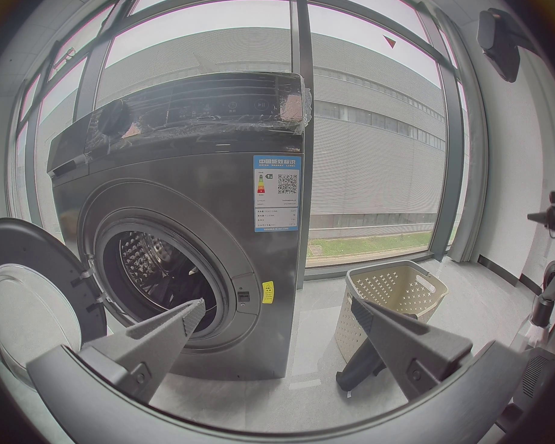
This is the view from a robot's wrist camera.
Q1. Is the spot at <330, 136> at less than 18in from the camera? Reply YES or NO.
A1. NO

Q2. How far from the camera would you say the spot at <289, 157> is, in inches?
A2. Maybe 8.0in.

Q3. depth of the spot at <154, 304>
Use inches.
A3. Looks like 13.8in.

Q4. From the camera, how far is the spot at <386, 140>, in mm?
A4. Close to 811mm.

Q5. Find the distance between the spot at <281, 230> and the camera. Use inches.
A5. About 9.3in.

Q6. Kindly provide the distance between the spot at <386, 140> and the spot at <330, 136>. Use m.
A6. They're about 0.409m apart.

